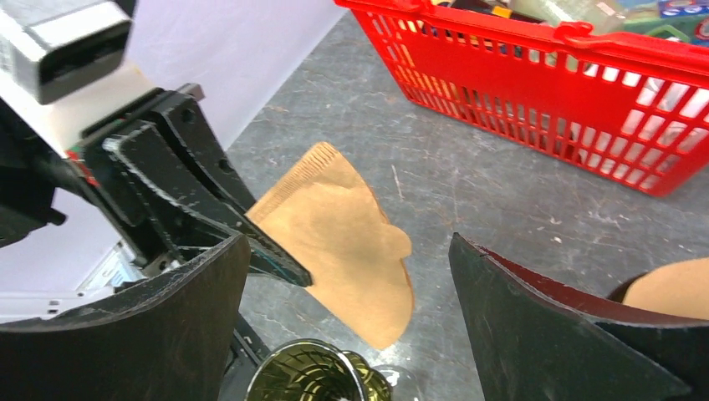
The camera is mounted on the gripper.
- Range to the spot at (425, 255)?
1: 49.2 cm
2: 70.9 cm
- 1
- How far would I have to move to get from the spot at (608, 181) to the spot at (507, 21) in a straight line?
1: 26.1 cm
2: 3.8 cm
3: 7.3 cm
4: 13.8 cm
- 1
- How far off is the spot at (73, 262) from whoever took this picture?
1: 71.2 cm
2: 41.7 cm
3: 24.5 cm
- 1
